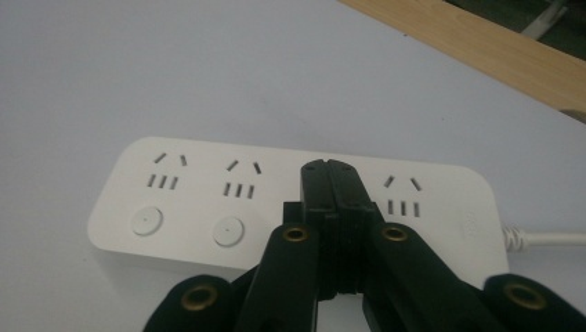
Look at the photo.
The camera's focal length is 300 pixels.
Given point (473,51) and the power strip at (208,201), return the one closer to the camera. the power strip at (208,201)
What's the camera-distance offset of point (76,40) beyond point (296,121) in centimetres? roughly 5.4 centimetres
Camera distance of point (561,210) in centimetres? roughly 17.9 centimetres
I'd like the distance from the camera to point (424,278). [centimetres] roughly 5.6 centimetres
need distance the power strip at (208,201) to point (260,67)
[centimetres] roughly 13.8 centimetres
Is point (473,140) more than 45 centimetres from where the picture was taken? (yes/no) no
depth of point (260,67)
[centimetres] roughly 24.8 centimetres
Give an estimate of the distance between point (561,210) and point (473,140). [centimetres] roughly 6.4 centimetres
